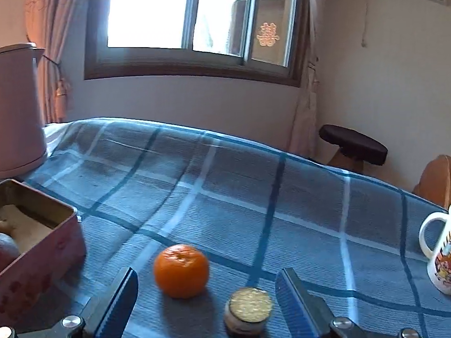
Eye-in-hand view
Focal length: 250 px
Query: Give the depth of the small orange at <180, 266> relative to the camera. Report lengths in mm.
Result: 193 mm
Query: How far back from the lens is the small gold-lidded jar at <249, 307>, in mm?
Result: 171 mm
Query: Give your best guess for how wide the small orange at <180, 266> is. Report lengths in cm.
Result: 4.5 cm
